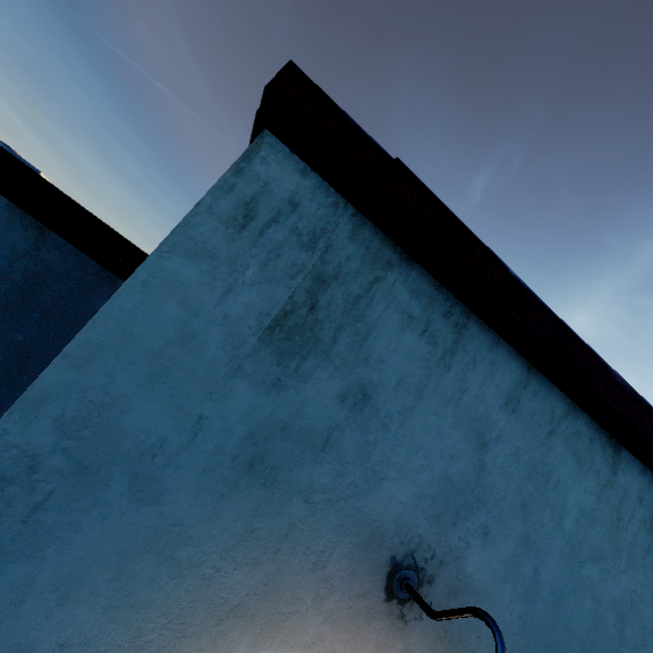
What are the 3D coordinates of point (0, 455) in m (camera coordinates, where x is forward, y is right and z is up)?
(1.16, -1.03, -0.40)

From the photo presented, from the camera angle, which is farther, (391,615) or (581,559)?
(581,559)

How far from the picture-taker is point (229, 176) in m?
1.44

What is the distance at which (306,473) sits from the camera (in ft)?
4.82

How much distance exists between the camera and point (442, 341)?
1.71 m

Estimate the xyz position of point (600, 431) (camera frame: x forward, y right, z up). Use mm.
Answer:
(2006, 1514, -576)

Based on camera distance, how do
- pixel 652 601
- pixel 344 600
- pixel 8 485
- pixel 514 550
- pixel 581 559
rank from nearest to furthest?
pixel 8 485
pixel 344 600
pixel 514 550
pixel 581 559
pixel 652 601

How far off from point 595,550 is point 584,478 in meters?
0.38

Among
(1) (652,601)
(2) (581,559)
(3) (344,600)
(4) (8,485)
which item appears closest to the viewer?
(4) (8,485)

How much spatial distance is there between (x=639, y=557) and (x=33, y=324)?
4.04m

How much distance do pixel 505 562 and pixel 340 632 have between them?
85 centimetres

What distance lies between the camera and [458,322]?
1.75 metres

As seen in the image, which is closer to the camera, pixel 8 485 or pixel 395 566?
pixel 8 485

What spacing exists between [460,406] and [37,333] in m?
2.79

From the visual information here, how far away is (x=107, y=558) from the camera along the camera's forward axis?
1.24 meters

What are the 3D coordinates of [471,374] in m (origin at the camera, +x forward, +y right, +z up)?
(1.76, 0.70, -0.23)

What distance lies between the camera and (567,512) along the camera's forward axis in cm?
189

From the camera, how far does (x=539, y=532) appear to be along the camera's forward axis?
5.99 feet

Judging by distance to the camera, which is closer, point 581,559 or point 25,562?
point 25,562

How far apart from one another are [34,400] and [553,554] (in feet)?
7.80

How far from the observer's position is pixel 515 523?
1.78 metres

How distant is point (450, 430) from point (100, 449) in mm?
1421

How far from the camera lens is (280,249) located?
4.89 ft
